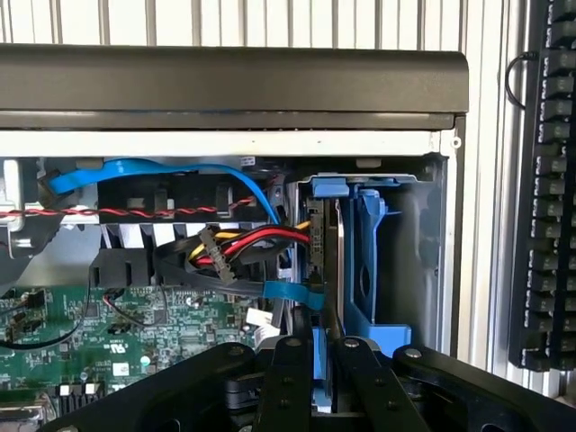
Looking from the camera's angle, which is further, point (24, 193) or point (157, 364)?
point (157, 364)

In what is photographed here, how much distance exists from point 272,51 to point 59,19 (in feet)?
0.866

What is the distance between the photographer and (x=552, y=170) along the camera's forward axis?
30.6cm

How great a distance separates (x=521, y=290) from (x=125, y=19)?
44.0cm

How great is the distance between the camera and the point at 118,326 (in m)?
0.304

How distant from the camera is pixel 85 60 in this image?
0.147 m

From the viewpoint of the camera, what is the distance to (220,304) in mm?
313

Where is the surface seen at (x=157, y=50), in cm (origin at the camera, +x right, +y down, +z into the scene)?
(-5.6, -7.2, 15.0)

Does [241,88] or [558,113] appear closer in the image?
[241,88]

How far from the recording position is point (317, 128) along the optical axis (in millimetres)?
155

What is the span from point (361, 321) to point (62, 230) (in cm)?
26.7

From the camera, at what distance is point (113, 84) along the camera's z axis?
0.147 meters

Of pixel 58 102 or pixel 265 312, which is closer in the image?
pixel 58 102

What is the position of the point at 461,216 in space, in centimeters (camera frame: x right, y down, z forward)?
(8.0, -0.2, 16.3)

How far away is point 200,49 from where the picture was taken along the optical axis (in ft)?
0.500

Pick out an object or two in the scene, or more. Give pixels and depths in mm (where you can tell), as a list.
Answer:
- black keyboard (549, 179): 308 mm
- blue data cable (154, 168)
- disk (318, 310): 181 mm
- empty blue carrier (365, 261): 215 mm

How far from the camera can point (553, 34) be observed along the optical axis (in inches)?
11.78

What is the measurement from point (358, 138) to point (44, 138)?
0.134 meters
